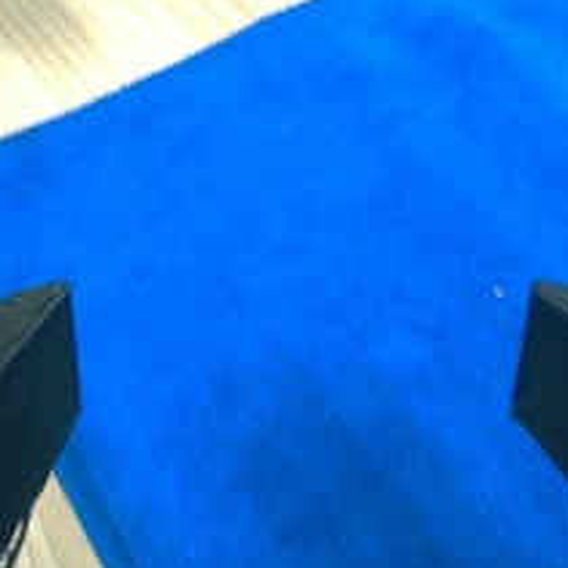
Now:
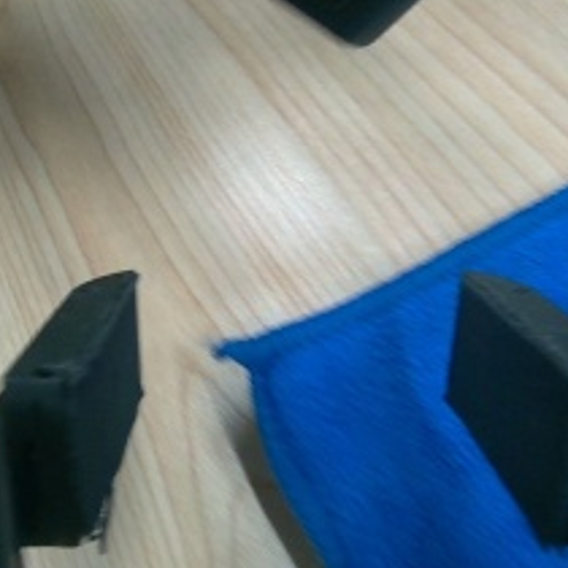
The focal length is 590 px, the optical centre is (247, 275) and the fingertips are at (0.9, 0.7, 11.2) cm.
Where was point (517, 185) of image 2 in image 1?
[168, 54]
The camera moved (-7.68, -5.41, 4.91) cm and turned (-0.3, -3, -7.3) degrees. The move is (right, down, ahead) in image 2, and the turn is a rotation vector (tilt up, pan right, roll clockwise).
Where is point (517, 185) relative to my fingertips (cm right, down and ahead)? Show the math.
In image 1: (168, 54)
Lens distortion: small
With the camera's turn undone = (168, 54) rotated by (0.3, 3, 7.3) degrees = (228, 45)
Parallax in x = 228 - 517 = -289 px
Pixels from centre = 228 - 247 = -19 px
Depth = (focal length * move right - pixels from centre * move ahead) / parallax = (590 * (-7.68) - (-19) * 4.91) / (-289) = (-4531.2 - (-93.29)) / (-289) = -4437.91 / (-289) = 15.4 cm
Right of the camera = (x - centre x) * depth / focal length = (517 - 247) * 15.4 / 590 = 7.0 cm
Down from the camera = (y - centre y) * depth / focal length = (185 - 275) * 15.4 / 590 = -2.3 cm
Offset = (right, down, depth) - fingertips = (7.0, -2.3, 15.4) - (0.9, 0.7, 11.2) = (6.1, -3.0, 4.2) cm
If I closed now, would that point be between the fingertips? no
